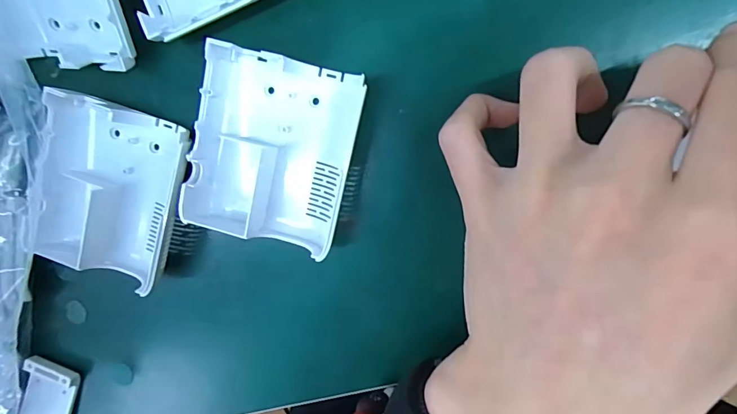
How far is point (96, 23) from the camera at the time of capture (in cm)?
19.0

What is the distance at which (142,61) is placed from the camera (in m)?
0.197

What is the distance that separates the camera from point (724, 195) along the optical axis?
0.101 meters

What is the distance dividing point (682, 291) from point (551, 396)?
44mm

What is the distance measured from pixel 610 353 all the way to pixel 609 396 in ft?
0.039

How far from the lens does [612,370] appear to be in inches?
4.36

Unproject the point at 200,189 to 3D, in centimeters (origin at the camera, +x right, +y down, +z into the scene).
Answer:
(-7.4, -0.8, 18.4)

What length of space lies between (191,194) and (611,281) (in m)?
0.161

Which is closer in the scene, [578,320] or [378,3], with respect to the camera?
[578,320]

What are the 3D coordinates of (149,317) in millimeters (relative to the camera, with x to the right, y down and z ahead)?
(-112, 57, 213)

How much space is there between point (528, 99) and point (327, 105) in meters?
0.084

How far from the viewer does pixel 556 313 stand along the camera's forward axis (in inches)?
4.70

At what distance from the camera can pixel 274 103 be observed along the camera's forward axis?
0.185m

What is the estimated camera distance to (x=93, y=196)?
0.189m

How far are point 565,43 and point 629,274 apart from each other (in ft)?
0.338

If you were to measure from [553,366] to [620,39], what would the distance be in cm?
12.7

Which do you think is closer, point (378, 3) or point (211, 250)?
point (378, 3)

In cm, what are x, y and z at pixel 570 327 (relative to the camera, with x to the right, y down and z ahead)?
(5.6, 3.4, 11.6)

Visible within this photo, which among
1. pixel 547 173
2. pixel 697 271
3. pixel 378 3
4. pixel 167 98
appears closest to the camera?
pixel 697 271

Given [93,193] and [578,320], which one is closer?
[578,320]

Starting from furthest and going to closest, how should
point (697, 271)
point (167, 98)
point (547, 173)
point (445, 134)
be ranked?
point (167, 98), point (445, 134), point (547, 173), point (697, 271)

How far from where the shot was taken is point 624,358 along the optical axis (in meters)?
0.110

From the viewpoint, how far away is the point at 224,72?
0.177 m
